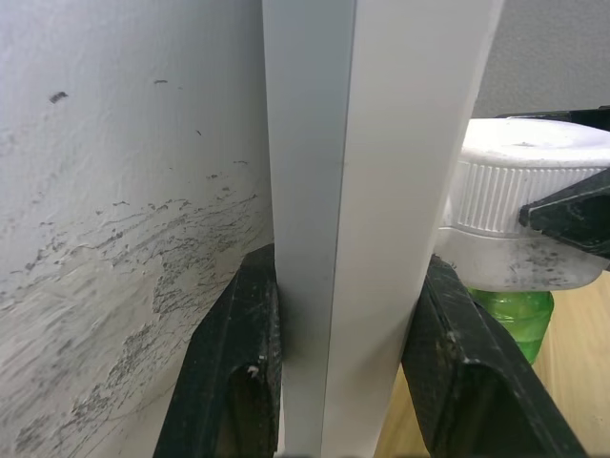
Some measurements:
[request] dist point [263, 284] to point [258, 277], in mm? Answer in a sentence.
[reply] The real-world distance between point [263, 284] and point [258, 277] is approximately 3 millimetres.
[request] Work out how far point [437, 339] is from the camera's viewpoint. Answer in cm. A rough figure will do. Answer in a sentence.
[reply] From the viewpoint of this photo, point [437, 339] is 6 centimetres away.
